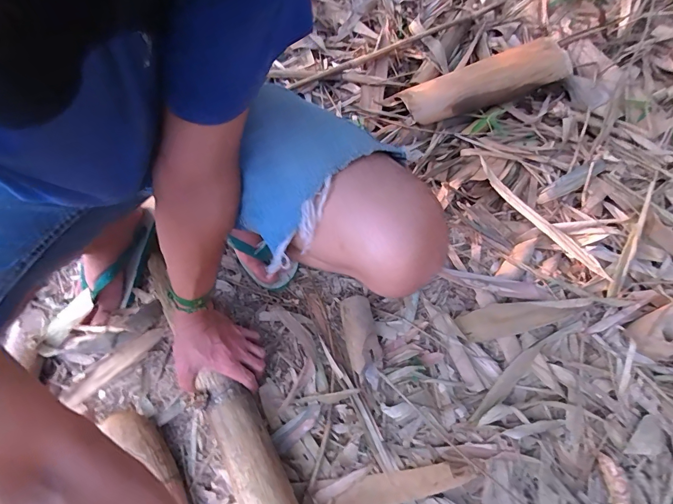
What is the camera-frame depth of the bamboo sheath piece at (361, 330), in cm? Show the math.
Edge pixels: (343, 300), (362, 374)
Physical size parallel to the image plane ~ 12.4 cm
Size in pixels = sqrt((362 - 343)**2 + (374 - 300)**2) = 76 px
Focal length ~ 370 px
Depth = focal length * physical size / size in pixels = 370 * 12.4 / 76 = 60.4 cm
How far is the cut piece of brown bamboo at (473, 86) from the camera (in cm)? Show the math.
Edge pixels: (409, 112), (566, 51)
Physical size parallel to the image plane ~ 38.4 cm
Size in pixels = sqrt((566 - 409)**2 + (112 - 51)**2) = 168 px
Depth = focal length * physical size / size in pixels = 370 * 38.4 / 168 = 84.6 cm
